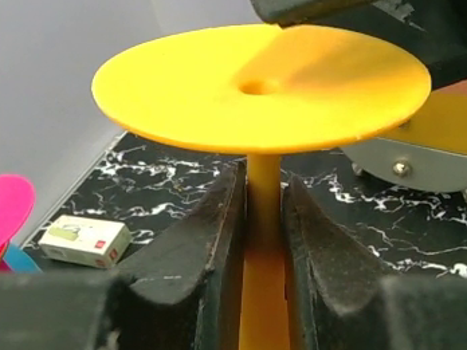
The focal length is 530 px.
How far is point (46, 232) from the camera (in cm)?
72.8
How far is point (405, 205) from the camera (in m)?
0.677
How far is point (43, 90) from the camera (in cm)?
83.8
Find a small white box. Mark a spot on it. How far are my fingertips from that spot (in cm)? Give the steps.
Where the fingertips would meet: at (264, 188), depth ≈ 14.9 cm
Small white box: at (73, 239), depth ≈ 70.7 cm
Ahead = object depth − fingertip depth = 70.7 − 14.9 = 55.8 cm
Right of the fingertips ≈ -26.5 cm
Down from the fingertips ≈ 14.0 cm
Distance = √(ahead² + right² + down²) = √(55.8² + (-26.5)² + 14.0²) = 63.3 cm
